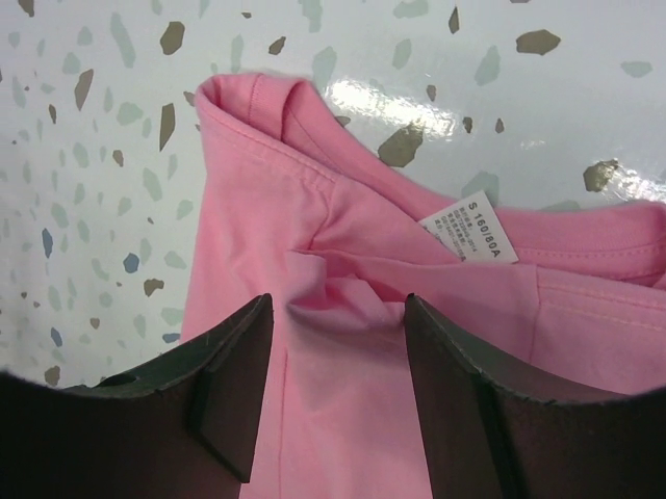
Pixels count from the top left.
How much farther forward along the approach axis is the pink cloth at (308,224) than the fingertips?
~4.3 centimetres

How much farther forward along the approach axis is the size label at (468,228) than the fingertips?
~3.1 centimetres

In which direction and by how much should the end effector translate sideways to align with the pink cloth at (308,224)?
Left by 1.3 centimetres

